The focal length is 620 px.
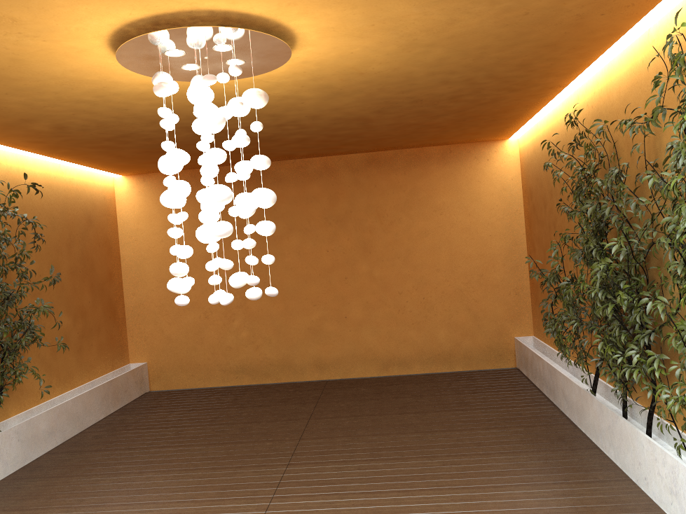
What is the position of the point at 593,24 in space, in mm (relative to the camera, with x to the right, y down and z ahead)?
(1549, -1434, 3841)

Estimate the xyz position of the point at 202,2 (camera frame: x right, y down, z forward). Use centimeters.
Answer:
(-68, -124, 302)

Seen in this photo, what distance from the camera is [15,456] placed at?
5540mm

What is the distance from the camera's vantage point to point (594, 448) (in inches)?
194

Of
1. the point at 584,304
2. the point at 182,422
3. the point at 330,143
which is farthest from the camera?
the point at 330,143

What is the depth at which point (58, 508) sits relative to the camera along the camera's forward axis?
4579mm

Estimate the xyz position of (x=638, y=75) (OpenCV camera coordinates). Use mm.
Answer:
(2004, -1227, 4218)

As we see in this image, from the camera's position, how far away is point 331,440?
5683 mm

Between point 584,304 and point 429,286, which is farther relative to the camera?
point 429,286

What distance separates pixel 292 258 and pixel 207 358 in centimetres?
181

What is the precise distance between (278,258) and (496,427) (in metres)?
3.89

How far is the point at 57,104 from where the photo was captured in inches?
183

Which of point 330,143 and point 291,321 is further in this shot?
point 291,321

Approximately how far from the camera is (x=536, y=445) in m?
5.11

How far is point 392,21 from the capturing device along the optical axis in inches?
137

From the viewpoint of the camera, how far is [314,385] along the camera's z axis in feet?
26.4

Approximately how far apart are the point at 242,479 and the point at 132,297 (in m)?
4.44

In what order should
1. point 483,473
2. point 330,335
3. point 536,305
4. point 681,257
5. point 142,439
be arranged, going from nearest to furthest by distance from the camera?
point 681,257 → point 483,473 → point 142,439 → point 536,305 → point 330,335

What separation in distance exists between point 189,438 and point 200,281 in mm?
2846

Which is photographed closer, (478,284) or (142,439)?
(142,439)

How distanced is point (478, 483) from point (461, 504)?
373 millimetres

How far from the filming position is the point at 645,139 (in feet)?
13.8

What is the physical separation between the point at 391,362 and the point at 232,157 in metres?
3.39
